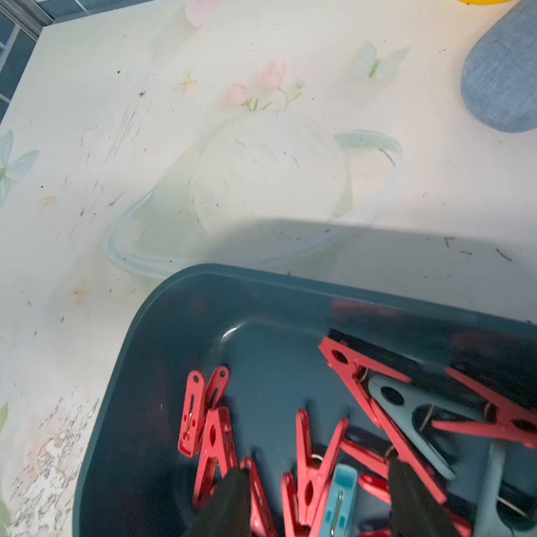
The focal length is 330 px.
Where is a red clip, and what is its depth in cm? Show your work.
Location: (217, 453)
Edge pixels: (200, 456), (238, 462)
Size in pixels = √((238 - 200)² + (462 - 456)²) = 38 px
Actual size ≈ 2.4 cm
Distance = focal length · actual size / size in pixels = 330 · 2.4 / 38 = 20.8 cm
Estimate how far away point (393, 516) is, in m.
0.089
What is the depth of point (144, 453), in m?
0.200
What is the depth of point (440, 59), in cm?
23.8
